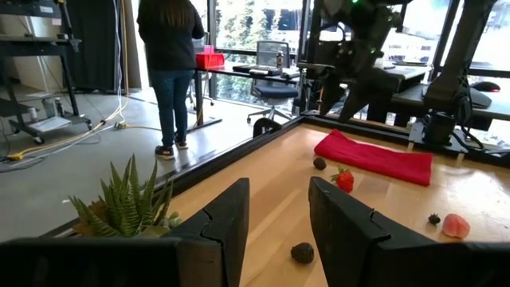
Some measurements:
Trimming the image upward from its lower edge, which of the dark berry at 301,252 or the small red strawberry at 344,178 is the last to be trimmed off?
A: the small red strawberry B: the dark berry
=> A
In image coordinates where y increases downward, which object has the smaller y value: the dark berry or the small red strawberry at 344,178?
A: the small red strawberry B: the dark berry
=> A
